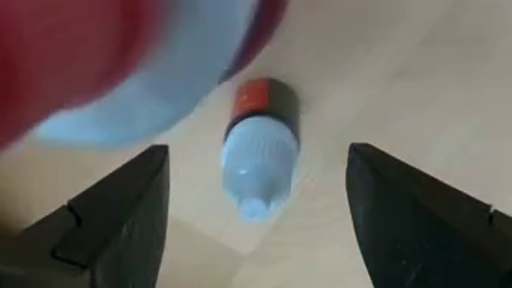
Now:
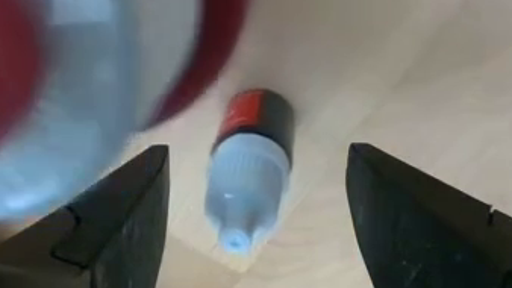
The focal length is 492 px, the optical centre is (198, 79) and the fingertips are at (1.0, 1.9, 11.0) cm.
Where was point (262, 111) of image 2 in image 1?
[271, 97]
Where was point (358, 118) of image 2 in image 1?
[357, 108]
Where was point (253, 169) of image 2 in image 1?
[266, 148]
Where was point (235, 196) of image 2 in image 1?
[250, 171]
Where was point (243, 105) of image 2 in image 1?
[253, 92]
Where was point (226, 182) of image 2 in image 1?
[241, 160]
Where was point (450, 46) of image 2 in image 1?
[443, 42]
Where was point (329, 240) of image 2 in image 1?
[334, 224]
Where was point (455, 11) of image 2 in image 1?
[448, 10]
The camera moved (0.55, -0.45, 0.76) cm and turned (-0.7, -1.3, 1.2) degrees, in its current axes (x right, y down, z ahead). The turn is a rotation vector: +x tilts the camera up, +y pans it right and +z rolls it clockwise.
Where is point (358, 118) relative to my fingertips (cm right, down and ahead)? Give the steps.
In image 1: (357, 108)
Lens distortion: small
Without the rotation = (357, 108) rotated by (0.7, 1.3, -1.2) degrees = (370, 99)
Shift in y = 99 - 118 = -19 px
Pixels from centre = 99 - 79 = 20 px
Depth = (focal length · move down - pixels from centre · move ahead) / shift = (492 · (-0.45) - 20 · 0.76) / (-19) = (-221.4 - 15.2) / (-19) = -236.6 / (-19) = 12.5 cm
Right of the camera = (x - centre x) · depth / focal length = (358 - 198) · 12.5 / 492 = 4.1 cm
Down from the camera = (y - centre y) · depth / focal length = (118 - 79) · 12.5 / 492 = 1.0 cm
Offset = (right, down, depth) - fingertips = (4.1, 1.0, 12.5) - (1.0, 1.9, 11.0) = (3.1, -0.9, 1.5) cm
Is that point where the fingertips would close? no
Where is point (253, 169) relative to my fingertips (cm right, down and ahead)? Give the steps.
In image 1: (266, 148)
Lens distortion: small
Without the rotation = (266, 148) rotated by (0.7, 1.3, -1.2) degrees = (279, 141)
Shift in y = 141 - 169 = -28 px
Pixels from centre = 141 - 79 = 62 px
Depth = (focal length · move down - pixels from centre · move ahead) / shift = (492 · (-0.45) - 62 · 0.76) / (-28) = (-221.4 - 47.12) / (-28) = -268.52 / (-28) = 9.6 cm
Right of the camera = (x - centre x) · depth / focal length = (253 - 198) · 9.6 / 492 = 1.1 cm
Down from the camera = (y - centre y) · depth / focal length = (169 - 79) · 9.6 / 492 = 1.8 cm
Offset = (right, down, depth) - fingertips = (1.1, 1.8, 9.6) - (1.0, 1.9, 11.0) = (0.1, -0.1, -1.4) cm
Is that point where the fingertips would close? yes
